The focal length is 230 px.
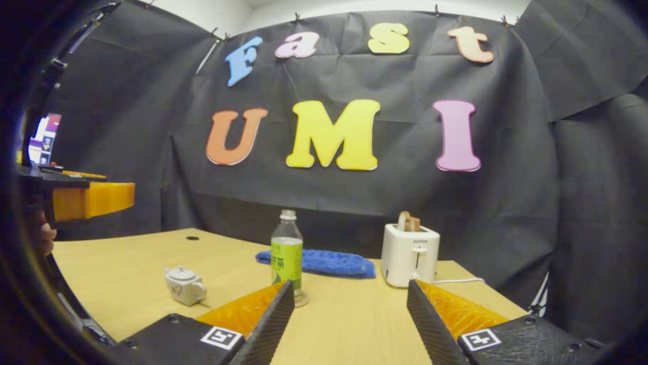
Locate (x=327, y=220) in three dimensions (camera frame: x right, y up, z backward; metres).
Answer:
(0.013, -0.155, -0.818)

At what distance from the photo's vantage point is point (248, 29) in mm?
1268

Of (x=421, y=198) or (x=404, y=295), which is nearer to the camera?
(x=404, y=295)

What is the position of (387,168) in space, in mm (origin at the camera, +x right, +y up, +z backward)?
(223, 54, -775)

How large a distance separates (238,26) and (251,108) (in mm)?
1129

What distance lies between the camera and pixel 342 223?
0.801 metres

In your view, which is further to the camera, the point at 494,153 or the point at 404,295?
the point at 494,153

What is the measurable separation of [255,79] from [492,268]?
1451mm

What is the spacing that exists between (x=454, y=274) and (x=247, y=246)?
29.34 inches

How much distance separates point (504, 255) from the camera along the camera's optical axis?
57.1 cm

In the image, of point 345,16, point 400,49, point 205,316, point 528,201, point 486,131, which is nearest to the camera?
point 205,316

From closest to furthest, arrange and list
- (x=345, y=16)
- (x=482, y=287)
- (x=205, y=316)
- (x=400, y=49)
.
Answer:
(x=205, y=316) → (x=482, y=287) → (x=400, y=49) → (x=345, y=16)

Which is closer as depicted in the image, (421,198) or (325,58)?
(421,198)

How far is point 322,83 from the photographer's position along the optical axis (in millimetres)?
928

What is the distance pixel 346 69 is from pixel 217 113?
2.398ft

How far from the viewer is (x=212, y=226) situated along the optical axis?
100.2 centimetres

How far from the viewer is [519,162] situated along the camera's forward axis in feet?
1.918

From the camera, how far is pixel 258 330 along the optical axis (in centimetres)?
8.0

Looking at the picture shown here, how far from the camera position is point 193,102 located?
120.2cm

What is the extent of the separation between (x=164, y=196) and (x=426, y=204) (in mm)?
1354

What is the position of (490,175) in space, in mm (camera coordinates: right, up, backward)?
(570, 29, -634)

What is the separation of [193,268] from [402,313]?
1.771ft

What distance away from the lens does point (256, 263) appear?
0.652m
